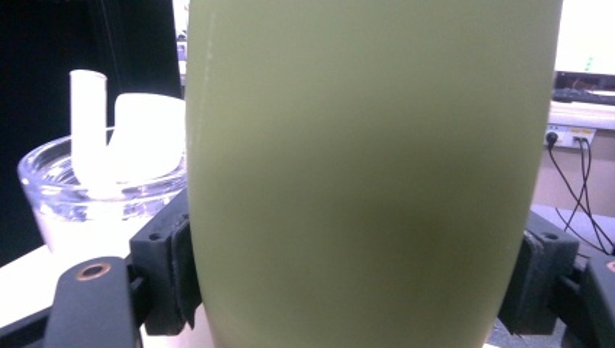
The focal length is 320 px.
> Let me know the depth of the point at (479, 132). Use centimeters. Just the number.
4.8
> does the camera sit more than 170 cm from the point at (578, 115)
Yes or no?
No.
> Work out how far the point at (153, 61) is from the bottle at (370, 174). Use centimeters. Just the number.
154.5
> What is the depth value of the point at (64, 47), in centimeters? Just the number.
108.3
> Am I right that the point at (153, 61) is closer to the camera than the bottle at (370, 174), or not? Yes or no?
No.
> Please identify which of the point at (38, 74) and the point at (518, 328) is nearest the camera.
point at (518, 328)
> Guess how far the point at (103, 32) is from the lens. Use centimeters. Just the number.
116.1
